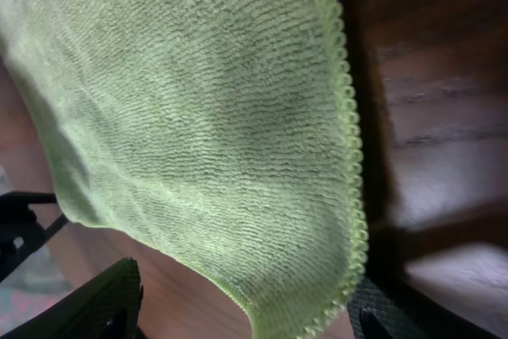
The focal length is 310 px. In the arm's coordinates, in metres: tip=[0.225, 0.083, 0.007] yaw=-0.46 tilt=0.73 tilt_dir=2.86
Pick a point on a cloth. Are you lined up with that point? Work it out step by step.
Cloth: at (187, 91)
Going straight down, the gripper lands at: (277, 243)
Offset right in the image ≈ -0.044 m
Offset up in the image ≈ 0.044 m
Image right, in the arm's axes = (cos(yaw), sin(yaw)) = (cos(-0.46), sin(-0.46)) = (0.896, -0.444)
Image up, in the arm's axes = (-sin(yaw), cos(yaw)) = (0.444, 0.896)
Move = offset right × image right + offset up × image up = -0.044 × (0.896, -0.444) + 0.044 × (0.444, 0.896) = (-0.020, 0.059) m
Target = tip + move = (0.225, 0.083) + (-0.020, 0.059) = (0.205, 0.142) m
Length of the move = √((-0.020)² + 0.059²) = 0.062 m
Lined up (within 0.02 m)? 0.062 ≥ 0.02, so no
